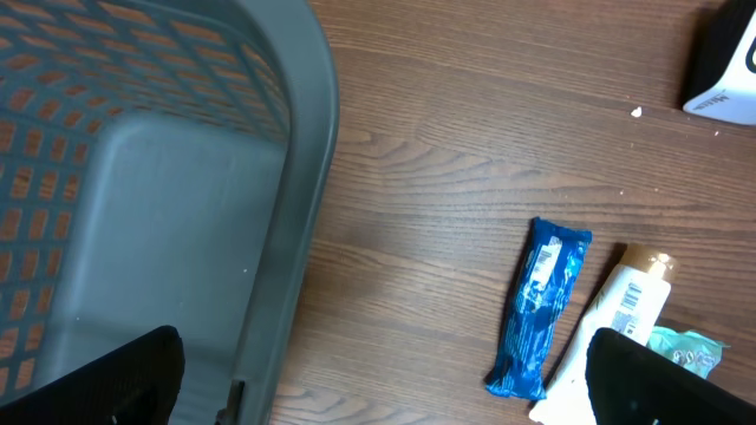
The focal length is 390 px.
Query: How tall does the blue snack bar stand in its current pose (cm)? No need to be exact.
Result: 4
